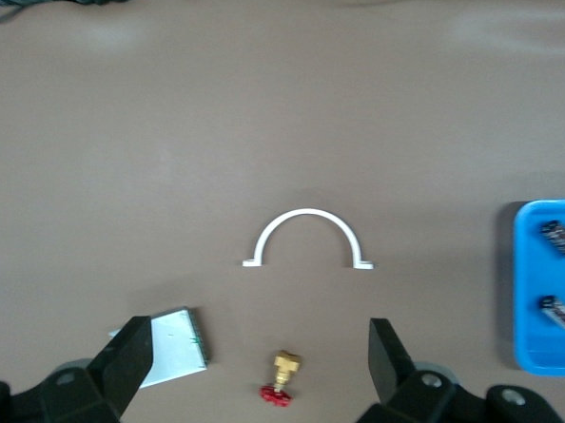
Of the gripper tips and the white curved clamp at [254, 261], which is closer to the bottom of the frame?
The gripper tips are closer to the bottom edge than the white curved clamp at [254, 261].
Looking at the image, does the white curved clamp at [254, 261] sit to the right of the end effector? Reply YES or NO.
NO
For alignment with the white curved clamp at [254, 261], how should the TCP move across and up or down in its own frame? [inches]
You'd move 1.4 in to the left and 2.8 in down.
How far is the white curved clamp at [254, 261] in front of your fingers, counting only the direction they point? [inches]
15.9 in along the approach axis.
